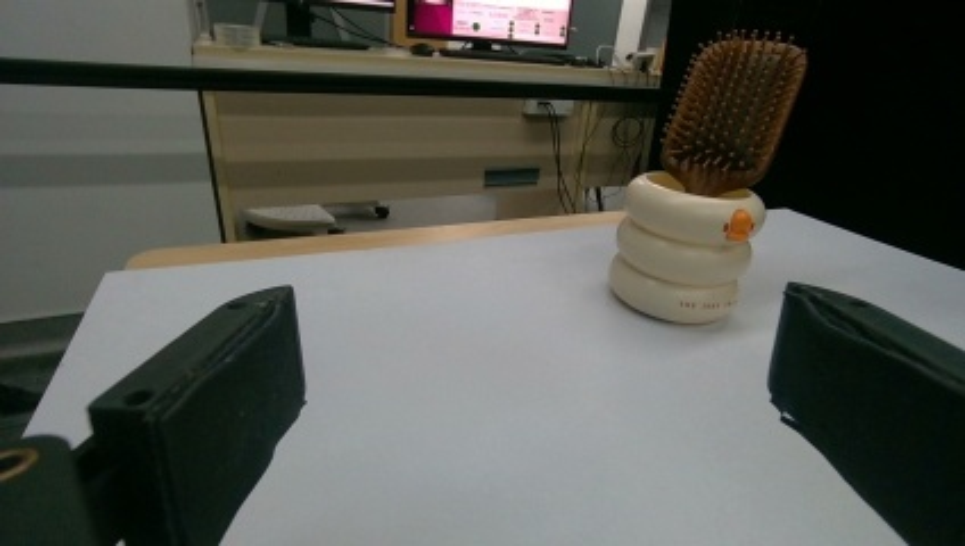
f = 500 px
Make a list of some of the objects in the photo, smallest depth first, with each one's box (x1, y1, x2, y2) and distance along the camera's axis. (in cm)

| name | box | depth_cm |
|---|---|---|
| brown hair brush | [660, 32, 806, 196] | 37.4 |
| black keyboard | [262, 36, 369, 50] | 142.2 |
| black keyboard | [439, 48, 567, 66] | 171.4 |

